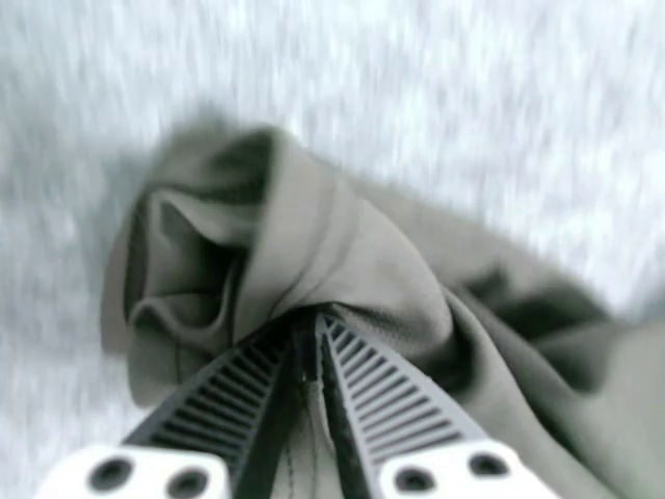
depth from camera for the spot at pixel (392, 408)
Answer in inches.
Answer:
3.5 inches
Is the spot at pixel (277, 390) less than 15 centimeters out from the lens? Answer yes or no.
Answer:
yes
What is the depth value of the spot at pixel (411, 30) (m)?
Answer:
0.112 meters
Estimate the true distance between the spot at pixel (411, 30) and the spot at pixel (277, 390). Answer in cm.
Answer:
8.9 centimeters
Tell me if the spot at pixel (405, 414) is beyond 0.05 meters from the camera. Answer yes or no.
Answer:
yes
